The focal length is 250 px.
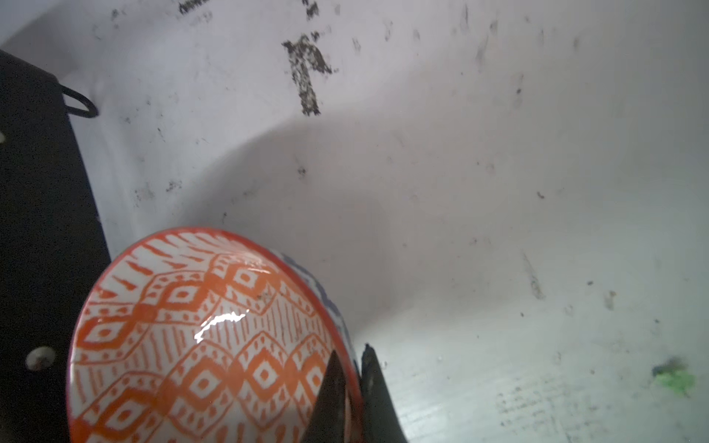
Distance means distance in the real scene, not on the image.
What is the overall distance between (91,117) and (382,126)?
0.20 meters

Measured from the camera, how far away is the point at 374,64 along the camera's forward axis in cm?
14.1

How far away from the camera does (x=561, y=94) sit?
0.12 meters

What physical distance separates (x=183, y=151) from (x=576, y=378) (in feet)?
0.79

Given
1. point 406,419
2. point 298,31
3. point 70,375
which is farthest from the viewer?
point 298,31

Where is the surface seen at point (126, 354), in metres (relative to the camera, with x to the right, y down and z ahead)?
(-0.098, 0.055, 0.107)

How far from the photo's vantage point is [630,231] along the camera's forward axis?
11.6 centimetres

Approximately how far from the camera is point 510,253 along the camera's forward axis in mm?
123

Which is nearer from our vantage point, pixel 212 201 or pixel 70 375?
pixel 70 375

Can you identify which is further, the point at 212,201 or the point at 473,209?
the point at 212,201

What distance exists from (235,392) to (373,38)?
7.39 inches

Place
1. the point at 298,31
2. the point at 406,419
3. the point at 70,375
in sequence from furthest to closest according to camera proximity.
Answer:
the point at 298,31 > the point at 406,419 > the point at 70,375

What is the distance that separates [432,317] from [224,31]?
0.20 metres

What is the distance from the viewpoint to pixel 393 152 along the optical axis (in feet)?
0.45

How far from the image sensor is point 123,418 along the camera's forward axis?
0.339 ft

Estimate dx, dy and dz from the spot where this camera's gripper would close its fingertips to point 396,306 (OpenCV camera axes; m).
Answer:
(0.023, -0.007, 0.036)

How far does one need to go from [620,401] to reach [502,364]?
5.1 centimetres

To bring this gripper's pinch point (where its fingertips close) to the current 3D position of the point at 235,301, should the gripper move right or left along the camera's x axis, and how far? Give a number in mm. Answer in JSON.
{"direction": "left", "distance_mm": 56}

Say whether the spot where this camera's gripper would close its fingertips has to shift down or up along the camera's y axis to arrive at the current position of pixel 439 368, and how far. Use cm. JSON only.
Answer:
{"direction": "down", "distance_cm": 2.0}

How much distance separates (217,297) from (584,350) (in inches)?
6.85

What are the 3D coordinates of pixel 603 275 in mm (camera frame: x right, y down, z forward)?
(117, 25, 117)

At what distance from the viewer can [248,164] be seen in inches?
5.85

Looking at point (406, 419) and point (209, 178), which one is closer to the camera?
point (406, 419)

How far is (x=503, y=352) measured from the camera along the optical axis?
121 mm

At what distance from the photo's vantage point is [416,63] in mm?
137

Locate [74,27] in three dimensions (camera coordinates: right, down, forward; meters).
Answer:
(-0.200, -0.127, 0.178)

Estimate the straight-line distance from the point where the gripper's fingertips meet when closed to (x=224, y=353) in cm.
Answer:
6.9
